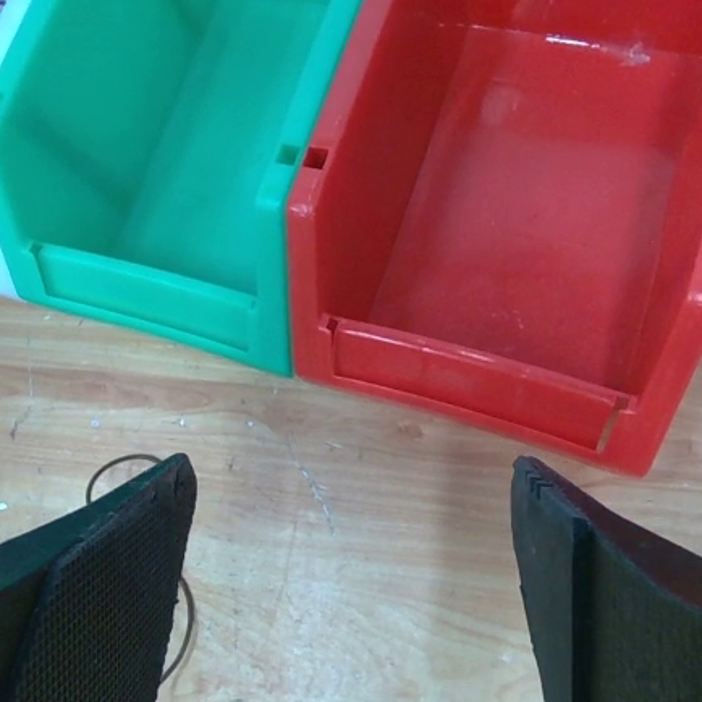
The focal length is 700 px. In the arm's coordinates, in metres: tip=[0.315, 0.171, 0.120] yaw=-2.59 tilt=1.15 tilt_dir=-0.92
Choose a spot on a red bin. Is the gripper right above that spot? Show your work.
Red bin: at (518, 233)
Where the gripper would land: (429, 519)
Gap right in the picture ≈ 0.037 m
Gap up in the picture ≈ 0.108 m
Picture right, in the arm's axes = (cos(yaw), sin(yaw)) = (cos(-2.59), sin(-2.59)) = (-0.852, -0.524)
Picture up, in the arm's axes = (-sin(yaw), cos(yaw)) = (0.524, -0.852)
Move = gap right × picture right + gap up × picture up = 0.037 × (-0.852, -0.524) + 0.108 × (0.524, -0.852) = (0.025, -0.111) m
Goal = tip + move = (0.315, 0.171) + (0.025, -0.111) = (0.340, 0.060) m
Distance to move = √(0.025² + (-0.111)²) = 0.114 m
Lined up (within 0.02 m)? 0.114 ≥ 0.02, so no
